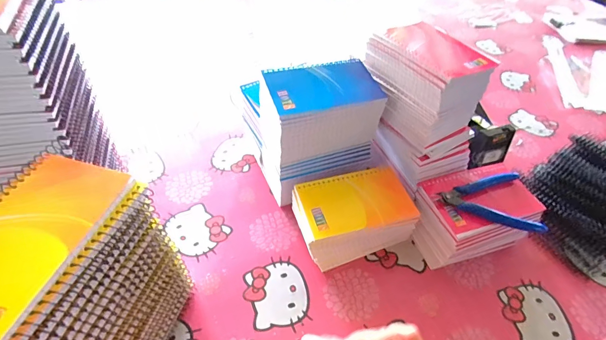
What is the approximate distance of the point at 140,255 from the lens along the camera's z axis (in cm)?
28.8

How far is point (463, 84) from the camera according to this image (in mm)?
385

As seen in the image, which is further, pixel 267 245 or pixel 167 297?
pixel 267 245

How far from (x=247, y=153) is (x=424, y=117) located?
29.4cm

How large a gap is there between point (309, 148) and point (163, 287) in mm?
221

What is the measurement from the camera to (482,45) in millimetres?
878

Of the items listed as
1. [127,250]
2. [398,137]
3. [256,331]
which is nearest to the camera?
[127,250]

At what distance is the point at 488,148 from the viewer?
19.95 inches

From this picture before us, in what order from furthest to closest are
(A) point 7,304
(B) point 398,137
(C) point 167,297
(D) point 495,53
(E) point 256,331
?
(D) point 495,53, (B) point 398,137, (E) point 256,331, (C) point 167,297, (A) point 7,304

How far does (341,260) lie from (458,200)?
6.35 inches

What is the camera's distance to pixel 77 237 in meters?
0.233

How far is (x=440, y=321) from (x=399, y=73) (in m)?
0.294

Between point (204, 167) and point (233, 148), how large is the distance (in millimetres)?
60

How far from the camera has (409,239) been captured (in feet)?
1.559

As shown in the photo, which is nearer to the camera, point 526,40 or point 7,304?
point 7,304

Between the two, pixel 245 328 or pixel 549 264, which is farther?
pixel 549 264

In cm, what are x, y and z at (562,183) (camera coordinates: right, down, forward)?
(39.1, 2.0, 52.2)

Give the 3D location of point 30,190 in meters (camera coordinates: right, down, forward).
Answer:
(-0.200, 0.015, 0.254)

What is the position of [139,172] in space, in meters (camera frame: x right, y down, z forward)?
(-0.250, 0.003, 0.533)

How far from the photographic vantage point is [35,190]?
0.253 meters

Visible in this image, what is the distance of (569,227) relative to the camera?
0.476 m

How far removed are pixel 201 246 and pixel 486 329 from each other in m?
0.356

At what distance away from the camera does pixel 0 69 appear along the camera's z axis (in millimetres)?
279
